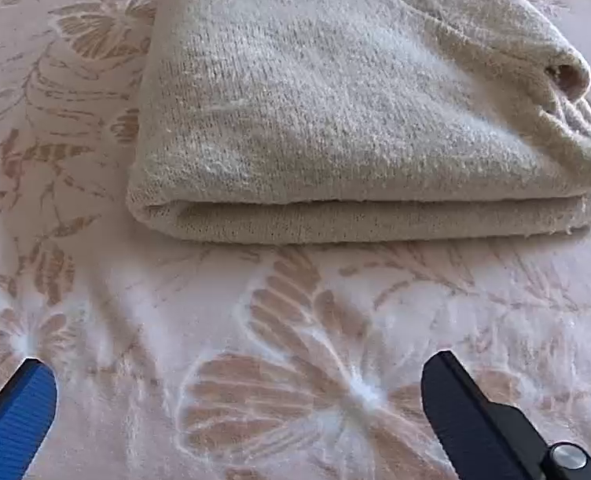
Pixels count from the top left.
How far would I have to move to get from the beige knitted sweater at (355, 104) to pixel (222, 372) in a straight line? Answer: Approx. 13.3 centimeters
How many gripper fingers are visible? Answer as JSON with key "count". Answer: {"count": 2}
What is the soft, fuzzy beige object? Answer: A folded knitted garment
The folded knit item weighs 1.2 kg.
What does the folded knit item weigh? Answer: The folded knit item weighs 1.2 kg.
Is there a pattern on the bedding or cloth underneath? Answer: Yes, there is
Assess if pixel (255, 2) is at a larger distance from the camera than the beige knitted sweater at (355, 104). Answer: Yes
